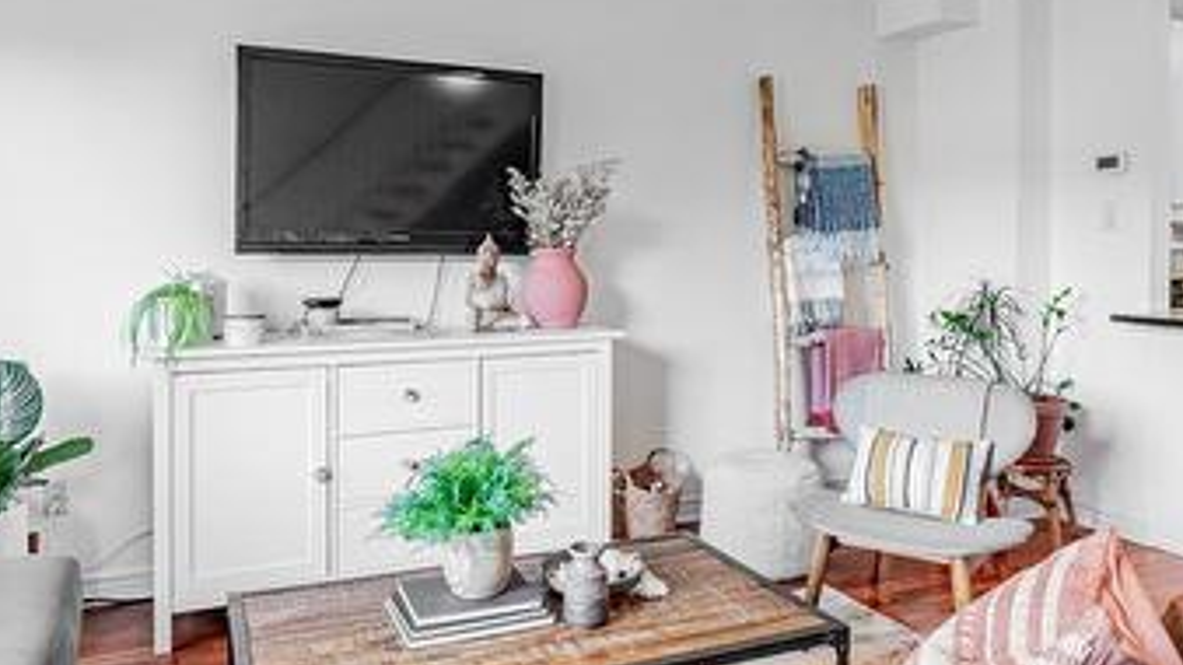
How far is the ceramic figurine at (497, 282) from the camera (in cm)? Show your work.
Edge pixels: (485, 234), (519, 327)
Real size ≈ 34.7 cm
Size in pixels = √((519 − 485)² + (327 − 234)²) = 99 px
Focal length ≈ 930 px
Distance = focal length × real size ÷ size in pixels = 930 × 34.7 ÷ 99 = 326.0 cm
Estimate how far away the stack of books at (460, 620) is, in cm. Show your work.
Edge pixels: (387, 616), (546, 592)
Real size ≈ 30.5 cm
Size in pixels = √((546 − 387)² + (616 − 592)²) = 161 px
Distance = focal length × real size ÷ size in pixels = 930 × 30.5 ÷ 161 = 176.2 cm
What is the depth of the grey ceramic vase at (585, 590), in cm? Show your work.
Edge pixels: (574, 544), (591, 628)
Real size ≈ 16.4 cm
Size in pixels = √((591 − 574)² + (628 − 544)²) = 86 px
Distance = focal length × real size ÷ size in pixels = 930 × 16.4 ÷ 86 = 177.3 cm
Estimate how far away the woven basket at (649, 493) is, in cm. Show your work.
Edge pixels: (650, 449), (650, 539)
Real size ≈ 33.2 cm
Size in pixels = 539 − 449 = 90 px
Distance = focal length × real size ÷ size in pixels = 930 × 33.2 ÷ 90 = 343.1 cm
